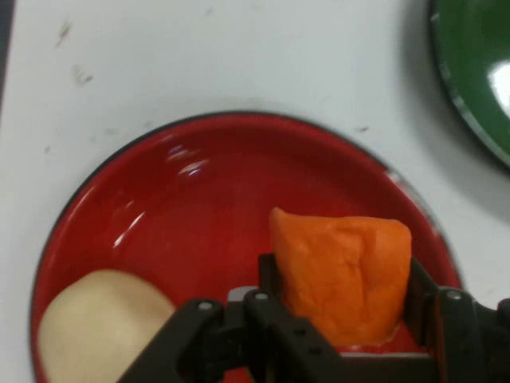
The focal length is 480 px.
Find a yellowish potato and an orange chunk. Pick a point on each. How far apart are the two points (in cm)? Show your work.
Yellowish potato: pixel (96, 322), depth ≈ 24.3 cm
Orange chunk: pixel (343, 274), depth ≈ 15.5 cm
Offset across the image ≈ 11.4 cm
Depth offset = 24.3 − 15.5 = 8.8 cm
Straight-line distance = √(offset across the image² + depth offset²) = √(11.4² + 8.8²) = 14.4 cm
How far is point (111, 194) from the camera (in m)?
0.287
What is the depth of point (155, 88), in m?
0.319
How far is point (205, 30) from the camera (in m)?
0.320
